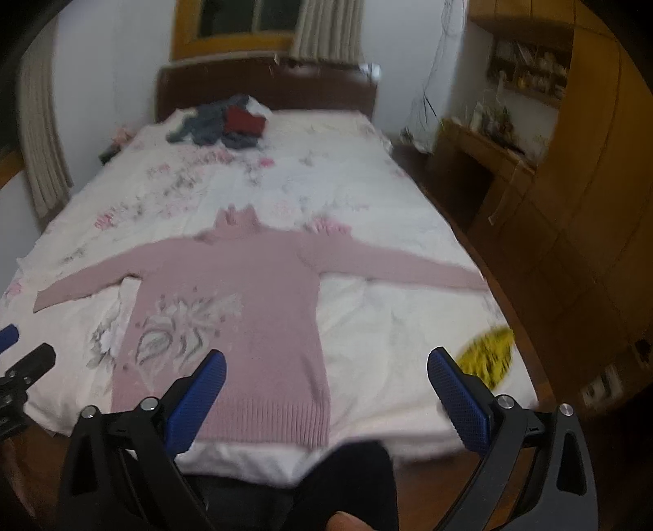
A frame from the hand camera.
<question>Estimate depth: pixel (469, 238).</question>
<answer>About 170.7 cm from the camera.</answer>
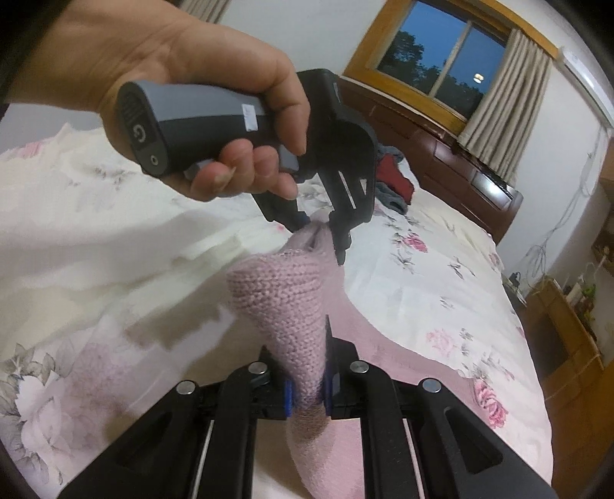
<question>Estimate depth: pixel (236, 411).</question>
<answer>About 5.6 cm from the camera.</answer>
